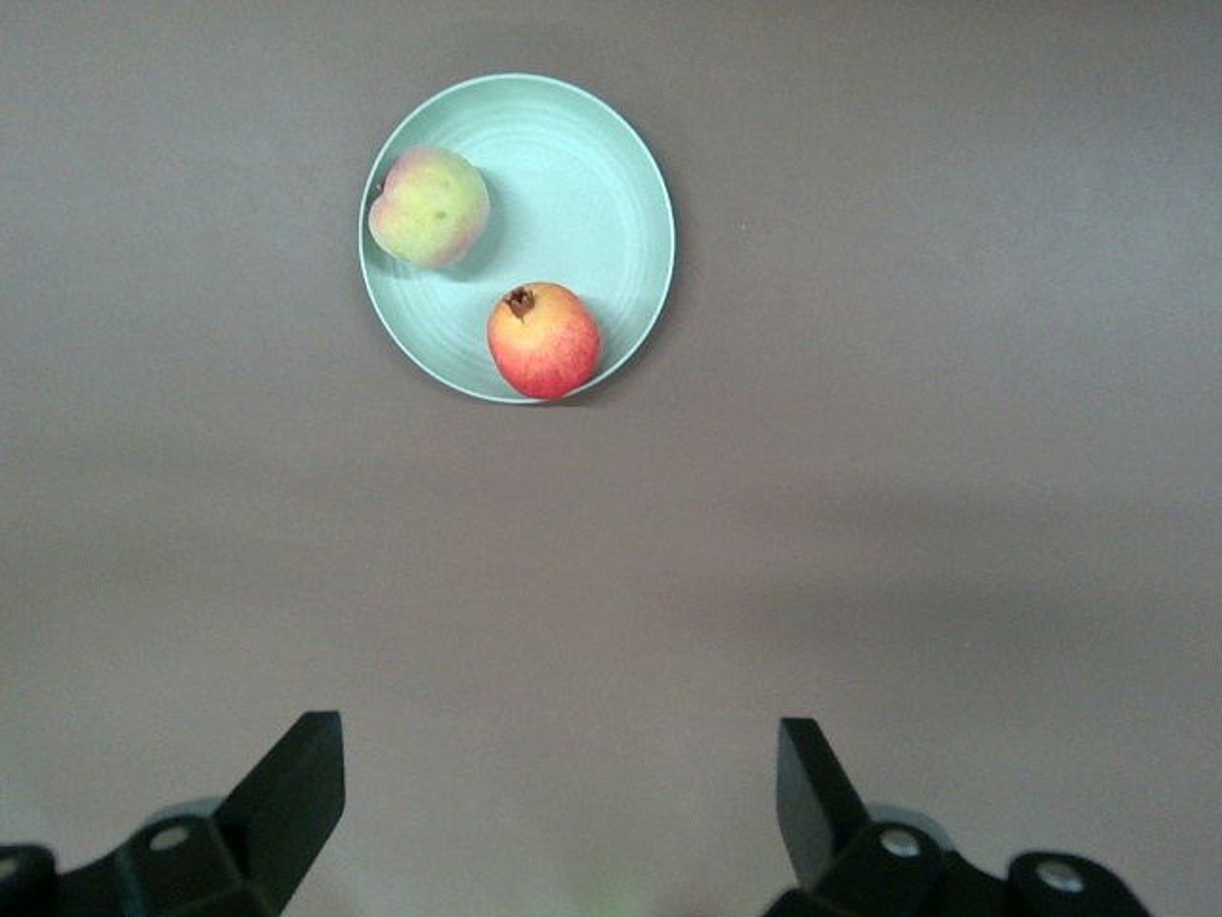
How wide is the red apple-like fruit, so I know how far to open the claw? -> 0.073 meters
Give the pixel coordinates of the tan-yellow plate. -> No tan-yellow plate in view, so I can't say.
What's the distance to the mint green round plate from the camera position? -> 0.538 meters
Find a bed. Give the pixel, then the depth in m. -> I can't answer that: there isn't a bed in the photo.
